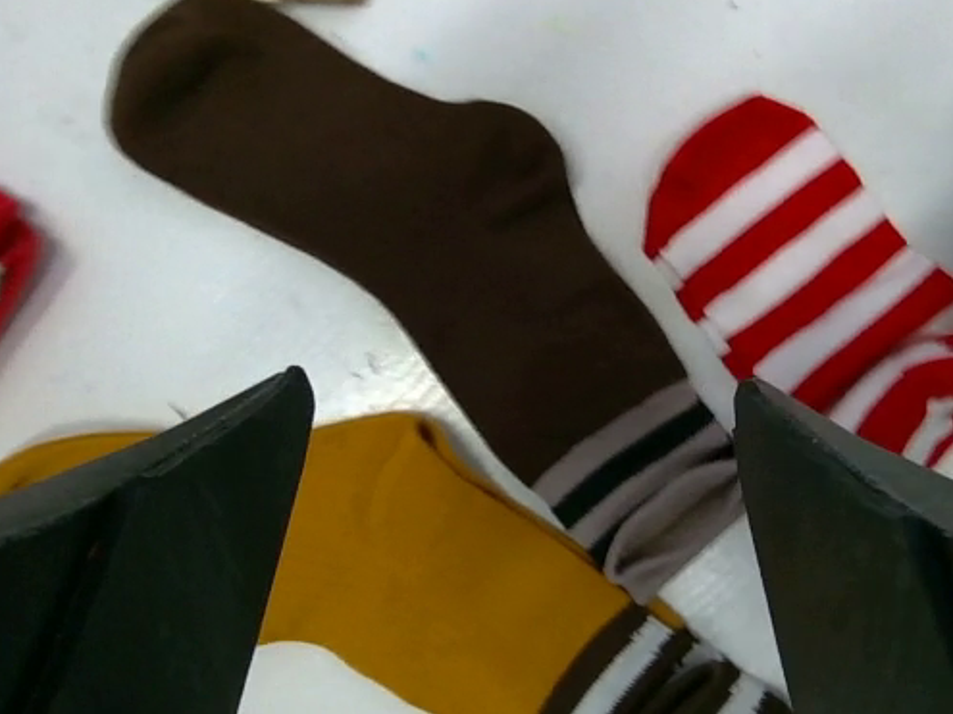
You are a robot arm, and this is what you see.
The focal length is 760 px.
Query: What does the red-white striped sock measure lengthwise? Round it.
Result: 6 inches
Query: How wide do my fingers need to spread to hold the red-white striped sock? Round it.
Result: 3 inches
Query: depth from camera for the fabric at [447, 595]
Round it.
Result: 11 inches
Query: camera to the red-white striped sock distance pls
Round it.
Result: 12 inches
